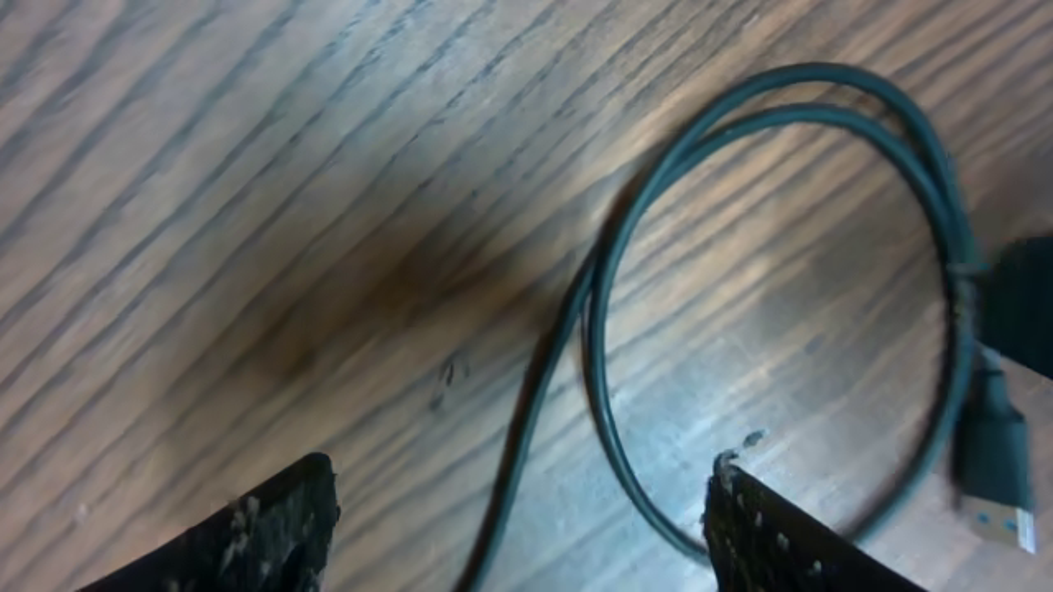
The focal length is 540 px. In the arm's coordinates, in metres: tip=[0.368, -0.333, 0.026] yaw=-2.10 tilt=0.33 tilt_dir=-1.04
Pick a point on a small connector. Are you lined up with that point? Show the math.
Small connector: at (992, 471)
Going straight down, the gripper lands at: (502, 416)
Offset right in the picture ≈ 0.133 m
Offset up in the picture ≈ -0.021 m
Picture right, in the arm's axes = (cos(yaw), sin(yaw)) = (cos(-2.10), sin(-2.10)) = (-0.505, -0.863)
Picture up, in the arm's axes = (-sin(yaw), cos(yaw)) = (0.863, -0.505)
Move = offset right × picture right + offset up × picture up = 0.133 × (-0.505, -0.863) + (-0.021) × (0.863, -0.505) = (-0.085, -0.104) m
Target = tip + move = (0.368, -0.333) + (-0.085, -0.104) = (0.283, -0.437) m
Distance to move = √((-0.085)² + (-0.104)²) = 0.134 m
Lined up (within 0.02 m)? 0.134 ≥ 0.02, so no
